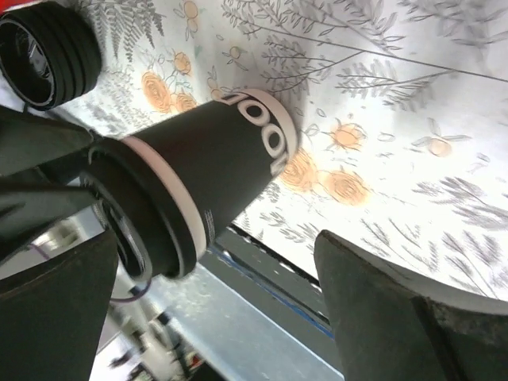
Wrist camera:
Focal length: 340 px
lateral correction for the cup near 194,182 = left
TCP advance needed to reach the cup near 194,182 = 3.0 cm
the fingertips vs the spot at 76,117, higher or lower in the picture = lower
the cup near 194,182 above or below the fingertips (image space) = above
